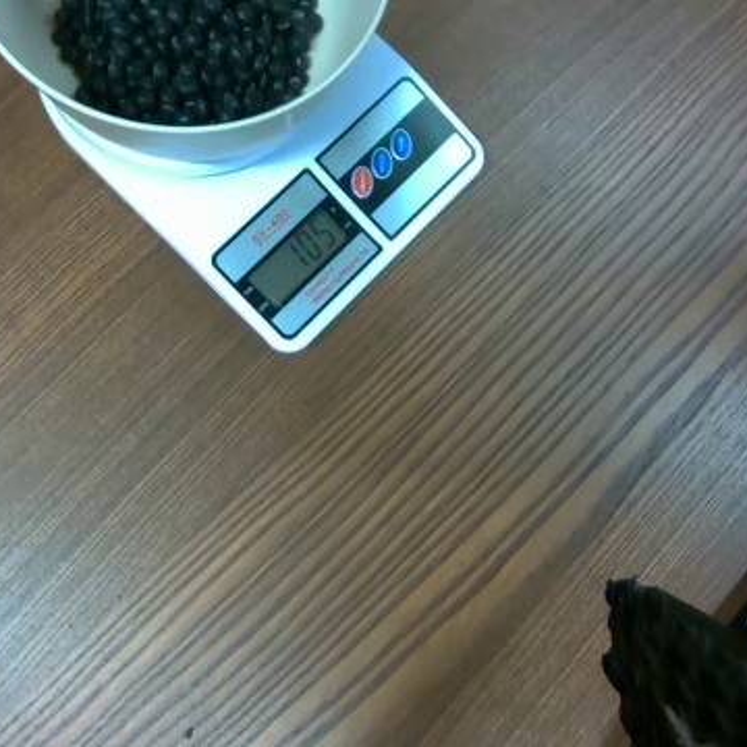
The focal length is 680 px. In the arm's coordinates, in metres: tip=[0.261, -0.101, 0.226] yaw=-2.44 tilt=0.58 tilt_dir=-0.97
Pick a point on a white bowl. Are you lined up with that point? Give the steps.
White bowl: pixel (272, 125)
Spot straight below the gripper: (277, 501)
Gap right in the image ≈ -0.005 m
Gap up in the image ≈ 0.149 m
Image right, in the arm's axes = (cos(yaw), sin(yaw)) = (cos(-2.44), sin(-2.44)) = (-0.764, -0.645)
Image up, in the arm's axes = (-sin(yaw), cos(yaw)) = (0.645, -0.764)
Move = gap right × image right + gap up × image up = -0.005 × (-0.764, -0.645) + 0.149 × (0.645, -0.764) = (0.100, -0.111) m
New position = tip + move = (0.261, -0.101) + (0.100, -0.111) = (0.361, -0.212) m
Distance to move = √(0.100² + (-0.111)²) = 0.149 m
Lined up (within 0.02 m)? 0.149 ≥ 0.02, so no
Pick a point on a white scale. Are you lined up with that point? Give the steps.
White scale: pixel (291, 227)
Spot straight below the gripper: (277, 501)
Gap right in the image ≈ 0.006 m
Gap up in the image ≈ 0.132 m
Image right, in the arm's axes = (cos(yaw), sin(yaw)) = (cos(-2.44), sin(-2.44)) = (-0.764, -0.645)
Image up, in the arm's axes = (-sin(yaw), cos(yaw)) = (0.645, -0.764)
Move = gap right × image right + gap up × image up = 0.006 × (-0.764, -0.645) + 0.132 × (0.645, -0.764) = (0.081, -0.105) m
New position = tip + move = (0.261, -0.101) + (0.081, -0.105) = (0.342, -0.206) m
Distance to move = √(0.081² + (-0.105)²) = 0.133 m
Lined up (within 0.02 m)? 0.133 ≥ 0.02, so no
